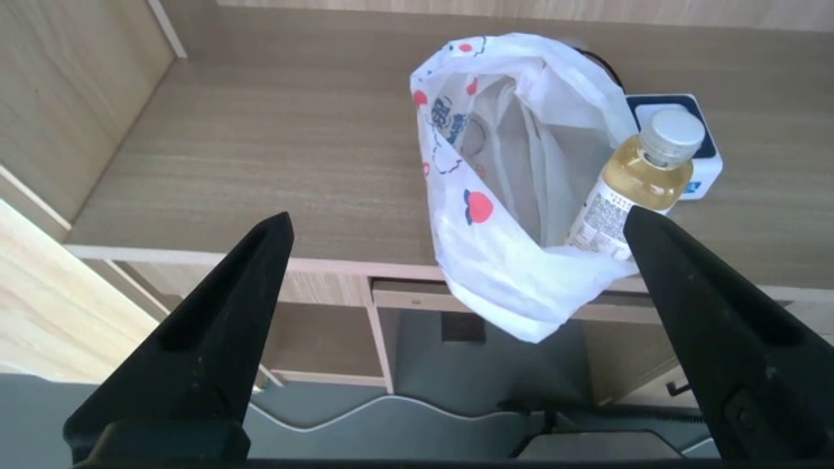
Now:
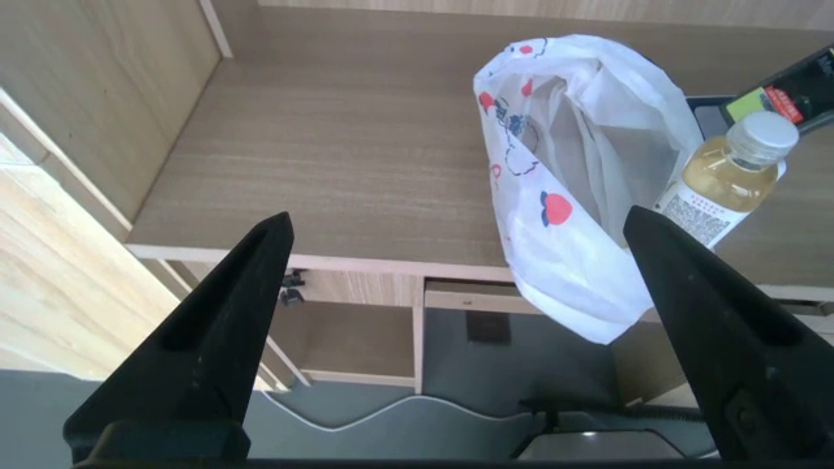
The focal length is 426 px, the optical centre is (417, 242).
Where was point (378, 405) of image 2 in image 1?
[351, 405]
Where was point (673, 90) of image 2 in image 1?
[613, 89]
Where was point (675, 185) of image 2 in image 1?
[597, 183]
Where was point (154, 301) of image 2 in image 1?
[105, 301]
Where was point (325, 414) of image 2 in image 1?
[297, 415]
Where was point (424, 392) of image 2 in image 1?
[396, 392]
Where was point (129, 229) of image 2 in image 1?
[68, 230]
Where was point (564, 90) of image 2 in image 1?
[514, 89]
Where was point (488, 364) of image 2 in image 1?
[461, 363]
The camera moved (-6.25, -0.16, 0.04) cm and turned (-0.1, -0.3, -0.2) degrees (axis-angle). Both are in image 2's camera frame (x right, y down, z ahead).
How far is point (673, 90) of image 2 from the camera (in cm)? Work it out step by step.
Match in image 1: (613, 89)
Lens distortion: small
With the camera's turn undone = (613, 89) rotated by (0.1, 0.3, 0.2) degrees = (616, 88)
Parallax in x = 616 − 673 = -57 px
Pixels from centre = 616 − 417 = 199 px
Depth = (focal length × move right − pixels from centre × move ahead) / parallax = (426 × (-6.25) − 199 × 0.04) / (-57) = (-2662.5 − 7.96) / (-57) = -2670.46 / (-57) = 46.9 cm
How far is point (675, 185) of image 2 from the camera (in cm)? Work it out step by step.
Match in image 1: (597, 183)
Lens distortion: small
With the camera's turn undone = (597, 183) rotated by (0.1, 0.3, 0.2) degrees = (600, 183)
Parallax in x = 600 − 675 = -75 px
Pixels from centre = 600 − 417 = 183 px
Depth = (focal length × move right − pixels from centre × move ahead) / parallax = (426 × (-6.25) − 183 × 0.04) / (-75) = (-2662.5 − 7.32) / (-75) = -2669.82 / (-75) = 35.6 cm
